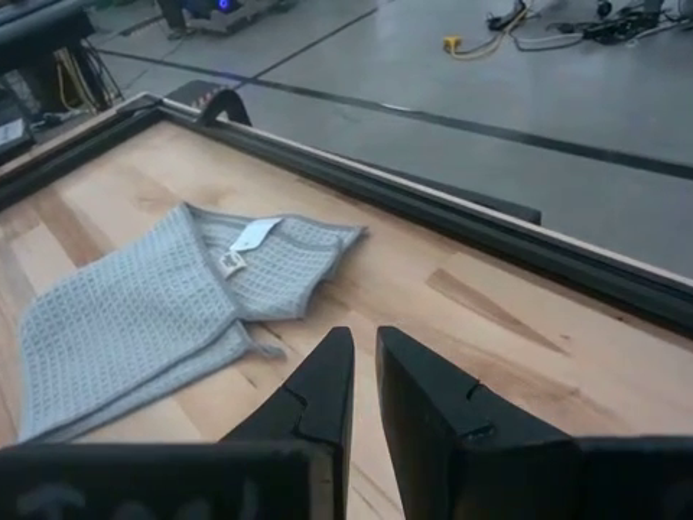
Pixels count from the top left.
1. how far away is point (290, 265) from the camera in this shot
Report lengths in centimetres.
Around 36.4 cm.
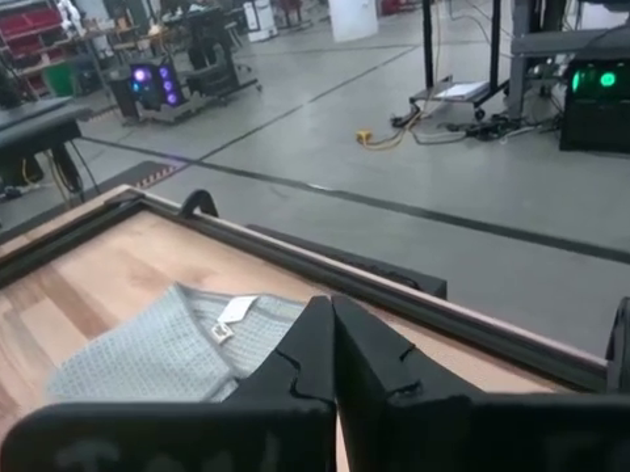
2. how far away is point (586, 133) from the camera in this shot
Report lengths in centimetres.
Around 242.2 cm.
